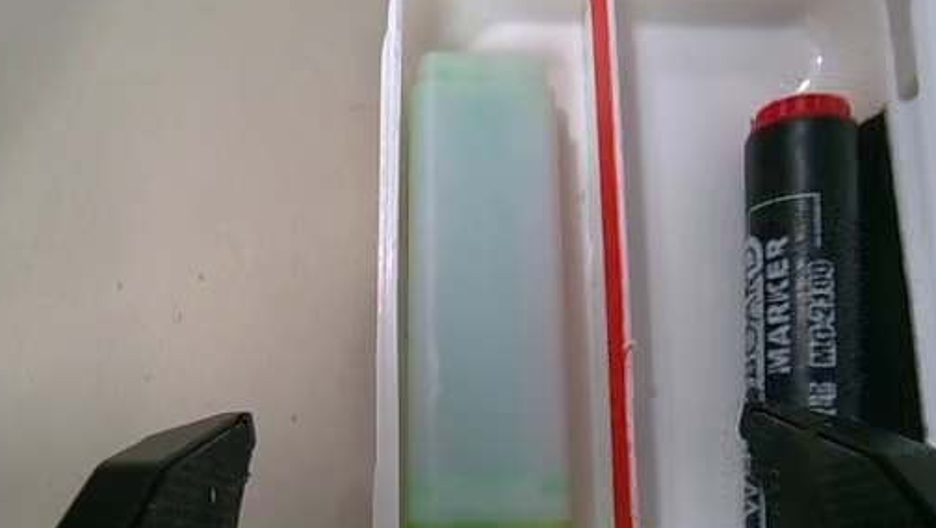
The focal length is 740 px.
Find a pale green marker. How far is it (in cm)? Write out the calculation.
Pixel: (487, 422)
Edge pixels: (403, 409), (567, 409)
Size in the image = 567 - 403 = 164 px
Actual size ≈ 2.8 cm
Depth = focal length · actual size / size in the image = 740 · 2.8 / 164 = 12.6 cm
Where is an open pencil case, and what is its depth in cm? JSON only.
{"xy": [396, 294], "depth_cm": 12.7}
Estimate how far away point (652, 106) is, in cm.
14.0
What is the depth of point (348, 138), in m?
0.15
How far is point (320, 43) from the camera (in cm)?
15.1
